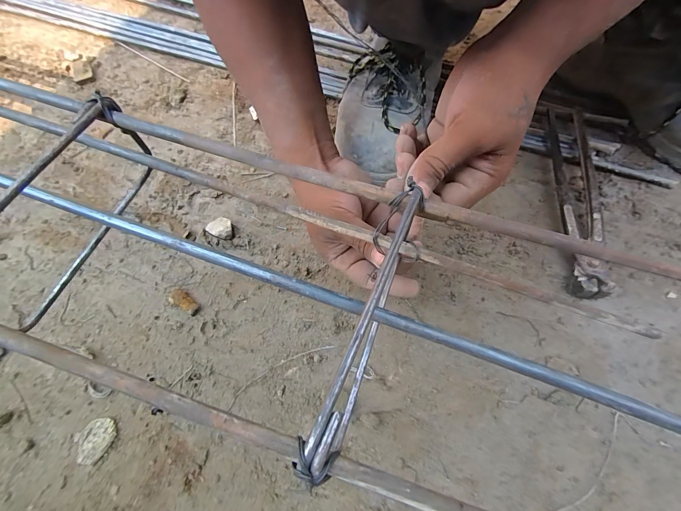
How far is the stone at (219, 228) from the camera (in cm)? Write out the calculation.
Endpoints: (204, 228), (233, 228)
True size: about 3.1 cm
Apparent size = 233 - 204 = 29 px
Focal length: about 320 px
Distance from the camera = focal length * true size / apparent size = 320 * 3.1 / 29 = 34.2 cm
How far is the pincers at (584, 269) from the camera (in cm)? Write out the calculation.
Endpoints: (572, 113), (596, 299)
True size: about 21.0 cm
Apparent size = sqrt((596 - 572)^2 + (299 - 113)^2) = 188 px
Distance from the camera = focal length * true size / apparent size = 320 * 21.0 / 188 = 35.7 cm
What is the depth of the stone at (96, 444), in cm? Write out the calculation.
Endpoints: (114, 420), (76, 461)
True size: about 4.7 cm
Apparent size = sqrt((114 - 76)^2 + (461 - 420)^2) = 56 px
Distance from the camera = focal length * true size / apparent size = 320 * 4.7 / 56 = 26.9 cm
